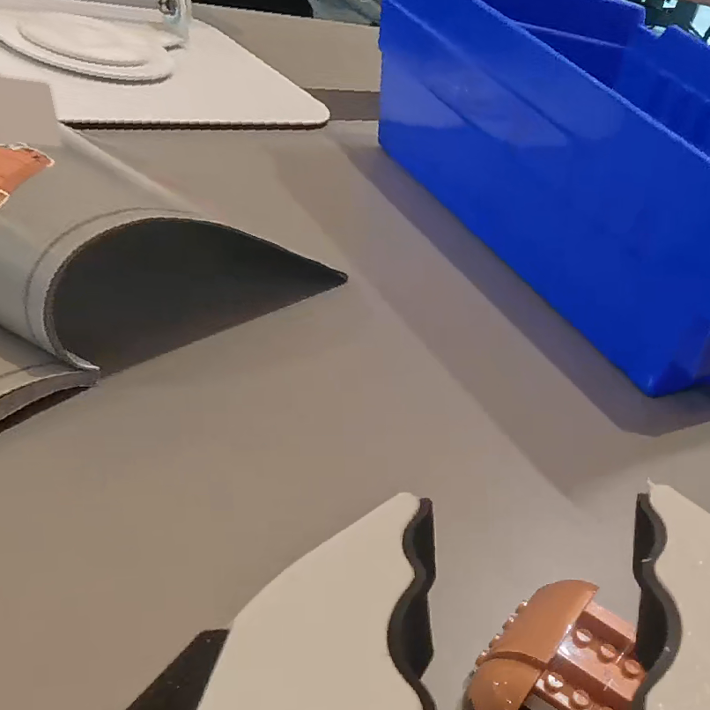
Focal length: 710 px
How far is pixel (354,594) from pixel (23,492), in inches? 6.1 inches
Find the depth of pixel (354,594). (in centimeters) 9.6 centimeters
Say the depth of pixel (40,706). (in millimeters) 168 millimeters
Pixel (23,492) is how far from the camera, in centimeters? 22.4 centimeters
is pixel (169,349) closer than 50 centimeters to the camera yes
